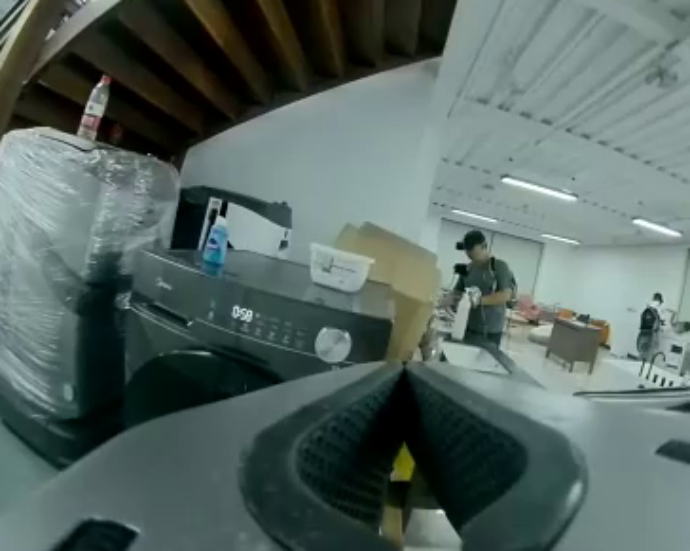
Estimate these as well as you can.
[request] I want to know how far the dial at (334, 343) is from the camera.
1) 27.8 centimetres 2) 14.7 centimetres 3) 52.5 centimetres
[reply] 3
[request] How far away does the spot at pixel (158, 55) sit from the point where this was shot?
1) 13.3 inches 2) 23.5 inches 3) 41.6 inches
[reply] 3
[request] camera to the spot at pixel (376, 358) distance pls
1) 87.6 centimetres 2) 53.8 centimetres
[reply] 2
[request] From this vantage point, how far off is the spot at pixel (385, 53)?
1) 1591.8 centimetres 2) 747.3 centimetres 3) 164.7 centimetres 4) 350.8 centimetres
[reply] 3
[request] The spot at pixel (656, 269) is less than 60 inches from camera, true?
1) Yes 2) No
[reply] 2
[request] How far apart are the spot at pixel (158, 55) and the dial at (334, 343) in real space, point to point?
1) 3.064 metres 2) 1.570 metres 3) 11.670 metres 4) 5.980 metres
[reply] 2
